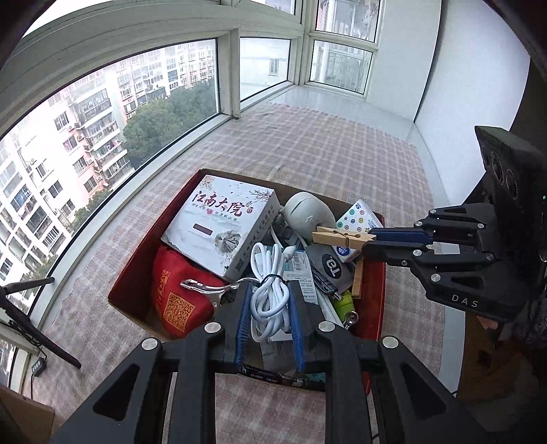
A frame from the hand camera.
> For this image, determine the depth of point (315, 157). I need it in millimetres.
521 millimetres.
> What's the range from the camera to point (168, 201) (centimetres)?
40.3 centimetres.
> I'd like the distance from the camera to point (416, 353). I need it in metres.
0.231 metres.
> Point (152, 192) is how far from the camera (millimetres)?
420 millimetres.
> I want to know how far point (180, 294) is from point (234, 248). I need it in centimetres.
8.1 centimetres.
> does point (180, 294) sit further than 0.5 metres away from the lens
No.
